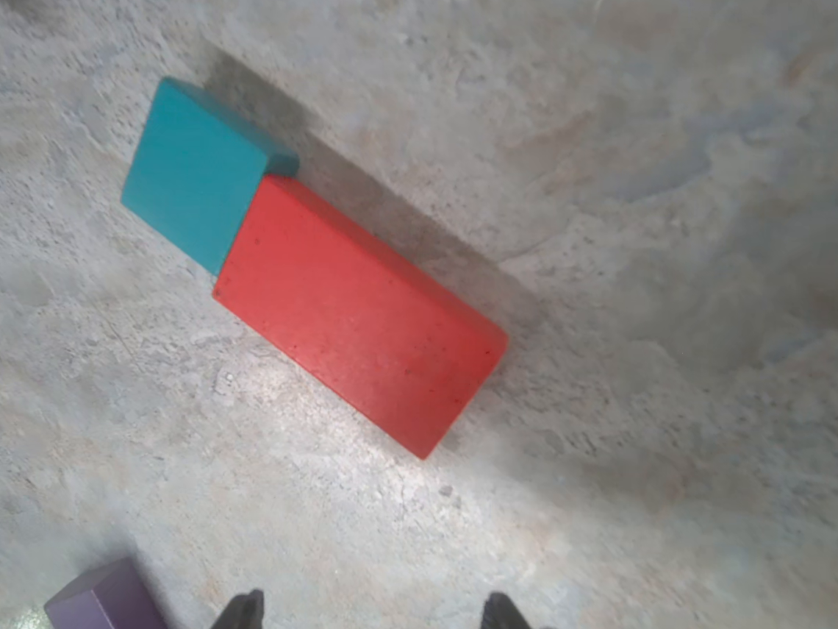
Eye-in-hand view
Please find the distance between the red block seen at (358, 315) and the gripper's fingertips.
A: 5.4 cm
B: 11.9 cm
A

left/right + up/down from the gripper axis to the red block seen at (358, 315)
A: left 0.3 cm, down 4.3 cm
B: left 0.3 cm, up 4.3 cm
B

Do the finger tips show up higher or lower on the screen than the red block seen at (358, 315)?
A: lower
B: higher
A

